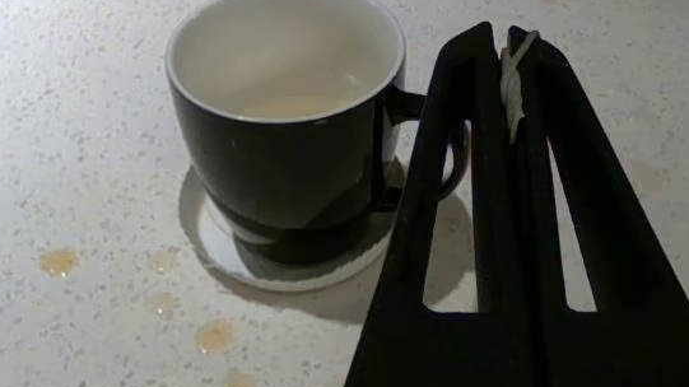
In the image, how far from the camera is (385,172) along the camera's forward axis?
0.351m

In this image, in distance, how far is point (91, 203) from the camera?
1.318 ft

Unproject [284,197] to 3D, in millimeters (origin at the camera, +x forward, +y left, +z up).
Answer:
(324, 22, -1)

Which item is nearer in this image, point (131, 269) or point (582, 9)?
point (131, 269)

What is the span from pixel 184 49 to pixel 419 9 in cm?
21.0

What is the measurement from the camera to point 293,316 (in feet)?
1.168

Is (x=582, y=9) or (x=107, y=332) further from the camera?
(x=582, y=9)

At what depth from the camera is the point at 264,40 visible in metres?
0.348

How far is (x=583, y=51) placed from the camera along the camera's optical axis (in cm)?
46.7

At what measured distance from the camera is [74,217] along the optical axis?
396 mm

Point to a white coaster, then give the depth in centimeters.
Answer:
(224, 253), 37.6 centimeters

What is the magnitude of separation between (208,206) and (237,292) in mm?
49

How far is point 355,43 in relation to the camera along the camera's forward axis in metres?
0.344

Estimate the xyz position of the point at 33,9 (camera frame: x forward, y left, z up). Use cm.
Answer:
(50.9, 18.5, 11.2)

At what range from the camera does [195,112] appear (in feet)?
0.989

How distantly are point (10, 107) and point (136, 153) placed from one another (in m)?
0.080

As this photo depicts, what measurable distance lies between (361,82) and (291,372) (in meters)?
0.119
